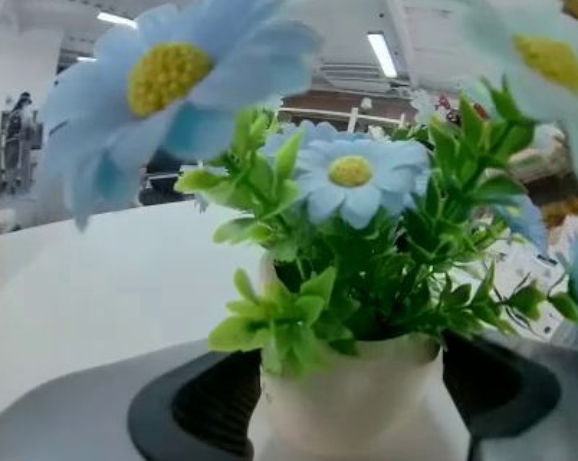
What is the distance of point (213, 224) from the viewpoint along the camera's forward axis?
378 mm

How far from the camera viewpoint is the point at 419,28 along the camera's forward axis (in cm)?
181.7

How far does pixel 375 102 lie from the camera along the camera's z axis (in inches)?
155.18

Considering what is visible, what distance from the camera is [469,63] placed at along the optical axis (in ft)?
6.565

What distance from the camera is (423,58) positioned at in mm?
2447

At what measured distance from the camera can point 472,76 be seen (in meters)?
2.255
